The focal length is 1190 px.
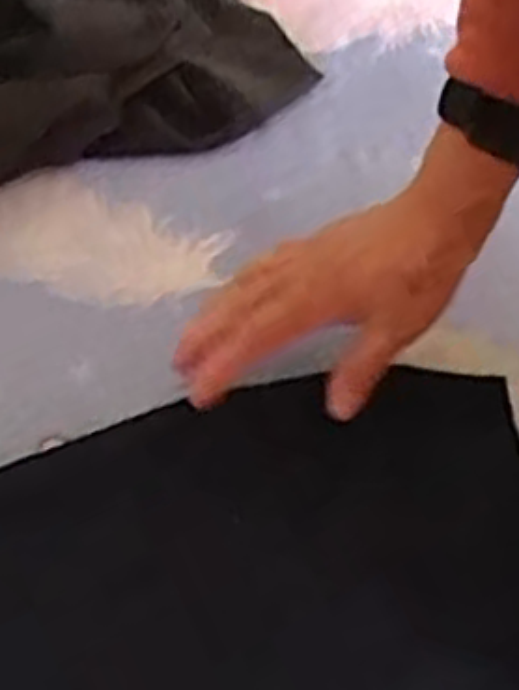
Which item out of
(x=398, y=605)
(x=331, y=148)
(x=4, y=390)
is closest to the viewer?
(x=398, y=605)

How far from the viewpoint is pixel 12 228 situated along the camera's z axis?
2.323ft

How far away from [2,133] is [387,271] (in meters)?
0.273

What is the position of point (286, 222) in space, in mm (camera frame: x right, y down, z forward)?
(16, -73, 704)

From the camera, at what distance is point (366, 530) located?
1.901 ft

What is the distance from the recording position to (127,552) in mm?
577

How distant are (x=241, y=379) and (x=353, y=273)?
0.270 feet

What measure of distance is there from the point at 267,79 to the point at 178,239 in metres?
0.136

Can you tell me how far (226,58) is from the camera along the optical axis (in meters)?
0.761

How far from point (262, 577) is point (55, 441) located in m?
0.135

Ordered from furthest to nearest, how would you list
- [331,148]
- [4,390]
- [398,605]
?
[331,148]
[4,390]
[398,605]

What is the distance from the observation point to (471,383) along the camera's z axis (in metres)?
0.619

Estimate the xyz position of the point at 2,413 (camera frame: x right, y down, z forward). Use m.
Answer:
(-0.135, 0.035, 0.640)

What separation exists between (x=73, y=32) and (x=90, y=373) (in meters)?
0.227

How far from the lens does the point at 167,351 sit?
25.88 inches

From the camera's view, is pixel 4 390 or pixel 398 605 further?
pixel 4 390

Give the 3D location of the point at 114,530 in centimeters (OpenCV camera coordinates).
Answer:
(-6.8, 8.8, 58.1)

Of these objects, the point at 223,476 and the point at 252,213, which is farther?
the point at 252,213

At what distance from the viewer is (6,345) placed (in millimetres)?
666

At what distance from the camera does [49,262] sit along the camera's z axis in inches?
27.36

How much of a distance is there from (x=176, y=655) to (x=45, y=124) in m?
0.332

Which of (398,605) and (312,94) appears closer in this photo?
(398,605)

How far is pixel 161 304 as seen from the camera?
68.0 centimetres
